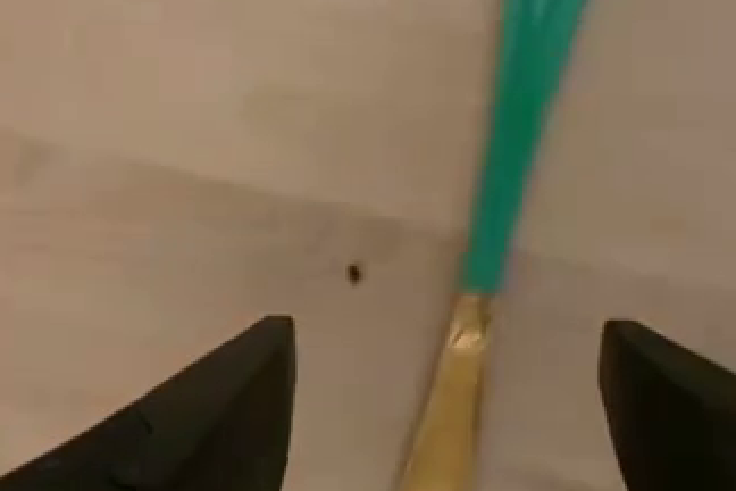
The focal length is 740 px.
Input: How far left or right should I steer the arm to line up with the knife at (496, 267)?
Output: 17 millimeters to the right, approximately.
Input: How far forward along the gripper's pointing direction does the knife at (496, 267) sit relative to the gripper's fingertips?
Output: Approx. 66 millimeters.
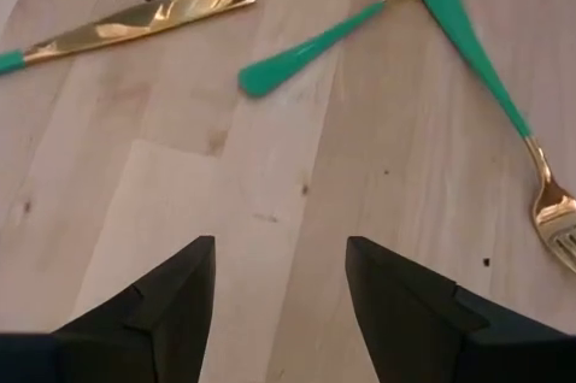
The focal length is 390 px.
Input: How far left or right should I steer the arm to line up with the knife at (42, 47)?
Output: 127 millimeters to the left, approximately.
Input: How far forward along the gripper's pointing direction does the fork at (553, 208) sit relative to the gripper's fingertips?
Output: Approx. 85 millimeters.
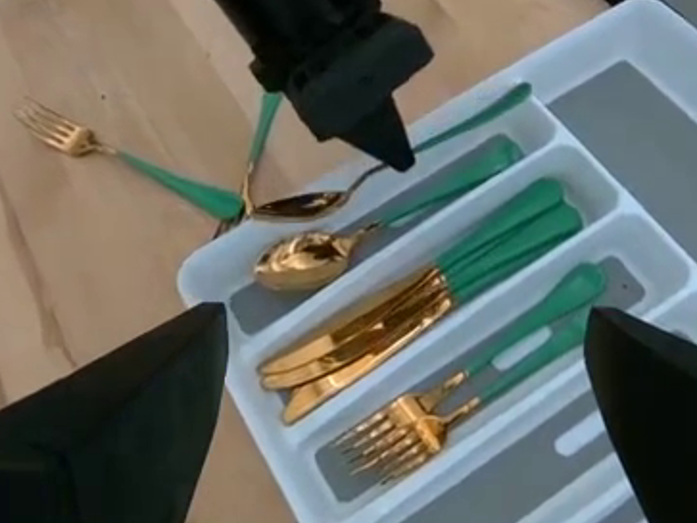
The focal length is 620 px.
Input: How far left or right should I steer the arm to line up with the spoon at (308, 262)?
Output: 37 millimeters to the left, approximately.
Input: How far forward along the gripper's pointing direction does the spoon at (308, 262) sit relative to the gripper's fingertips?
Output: Approx. 260 millimeters.
